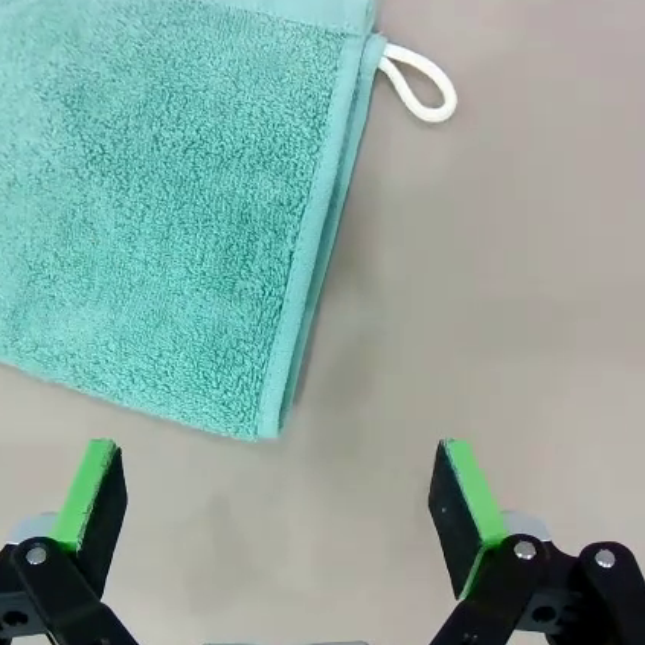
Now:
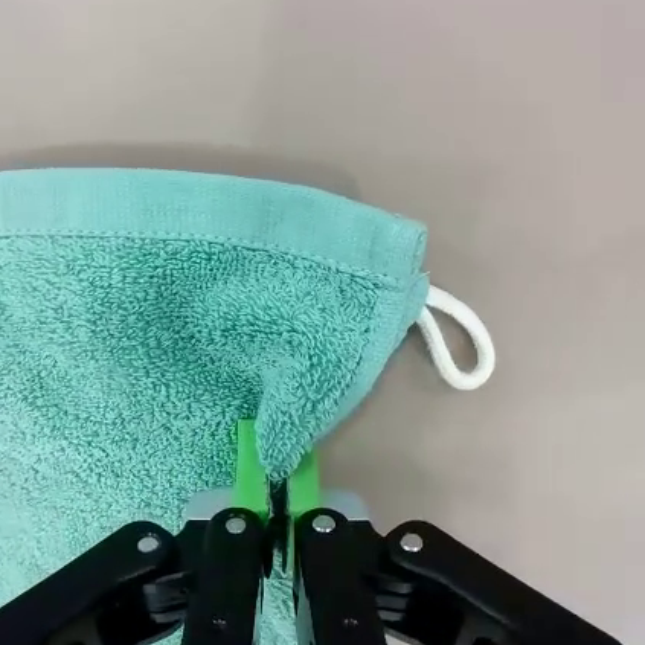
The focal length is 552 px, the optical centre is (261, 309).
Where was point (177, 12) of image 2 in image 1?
out of view
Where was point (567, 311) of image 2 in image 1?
[595, 156]
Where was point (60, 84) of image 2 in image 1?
out of view
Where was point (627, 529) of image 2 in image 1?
[639, 406]
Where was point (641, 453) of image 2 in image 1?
out of view
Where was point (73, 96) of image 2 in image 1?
out of view
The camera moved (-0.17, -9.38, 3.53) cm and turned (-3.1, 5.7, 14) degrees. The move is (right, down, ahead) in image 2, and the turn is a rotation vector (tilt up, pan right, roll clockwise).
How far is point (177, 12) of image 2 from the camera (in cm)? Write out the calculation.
Match in image 1: out of view, so can't triangulate
Depth ≈ 12.5 cm
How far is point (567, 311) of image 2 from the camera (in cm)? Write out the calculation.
Match in image 1: (595, 156)
Lens distortion: too large to triangulate
Depth ≈ 14.5 cm
